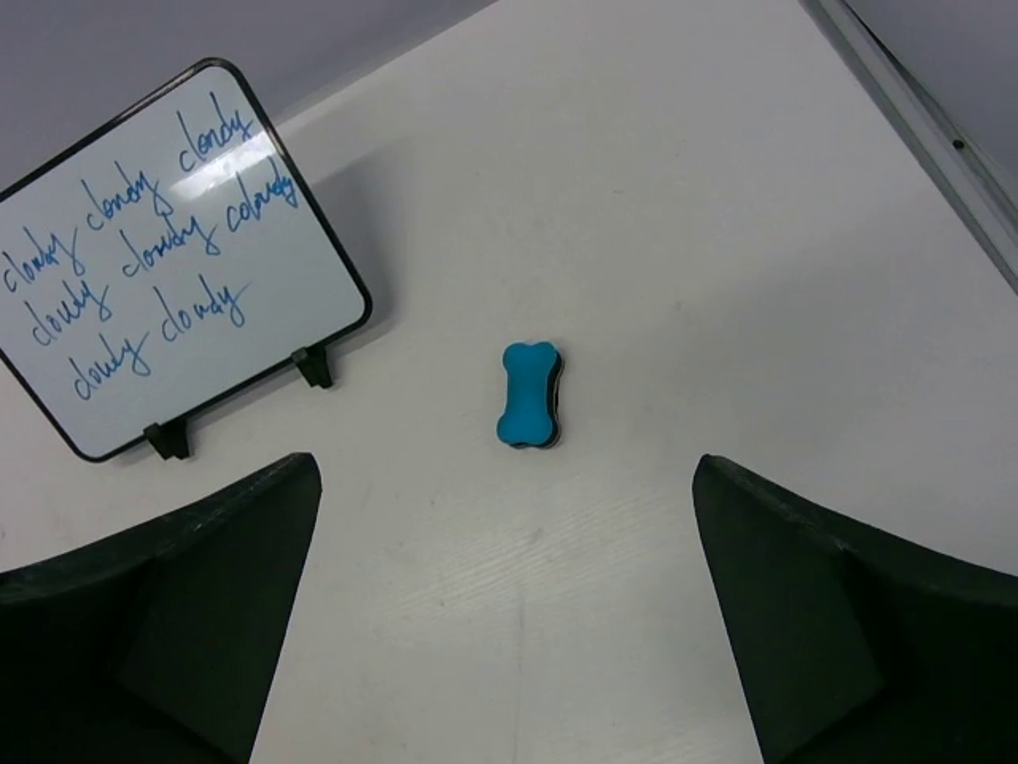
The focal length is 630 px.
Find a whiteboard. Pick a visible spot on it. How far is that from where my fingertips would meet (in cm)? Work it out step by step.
Where the fingertips would meet: at (493, 459), depth ≈ 14.9 cm
Whiteboard: at (175, 258), depth ≈ 47.1 cm
Forward = object depth − fingertip depth = 47.1 − 14.9 = 32.2 cm
Right of the fingertips ≈ -24.7 cm
Down from the fingertips ≈ -11.1 cm
Straight-line distance = √(forward² + right² + down²) = √(32.2² + (-24.7)² + (-11.1)²) = 42.1 cm
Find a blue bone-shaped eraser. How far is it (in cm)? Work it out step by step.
Pixel: (528, 425)
Edge pixels: (527, 446), (532, 345)
Apparent size = √((532 − 527)² + (446 − 345)²) = 101 px
Real size ≈ 7.0 cm
Depth = focal length × real size / apparent size = 630 × 7.0 / 101 = 43.7 cm
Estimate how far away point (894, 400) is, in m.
0.366
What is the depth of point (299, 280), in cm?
47.2
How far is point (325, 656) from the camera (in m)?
0.439
